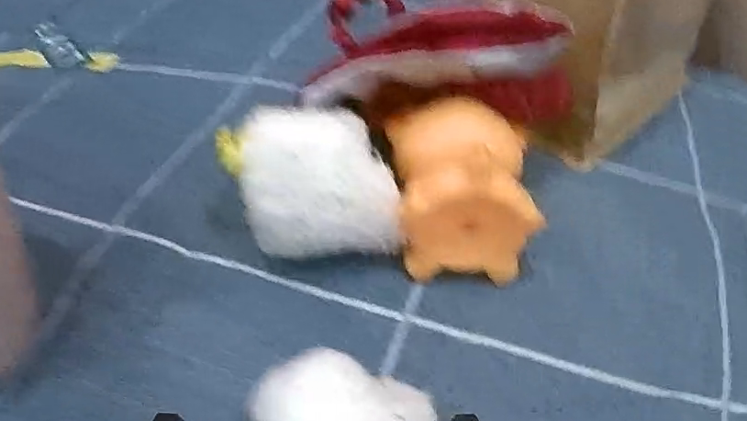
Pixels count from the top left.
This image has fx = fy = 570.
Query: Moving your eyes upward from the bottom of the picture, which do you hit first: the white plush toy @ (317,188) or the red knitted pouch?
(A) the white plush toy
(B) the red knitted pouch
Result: A
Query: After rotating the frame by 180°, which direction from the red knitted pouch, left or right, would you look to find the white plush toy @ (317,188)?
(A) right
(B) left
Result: A
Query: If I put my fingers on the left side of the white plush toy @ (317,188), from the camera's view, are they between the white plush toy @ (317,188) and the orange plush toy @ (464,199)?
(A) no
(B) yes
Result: A
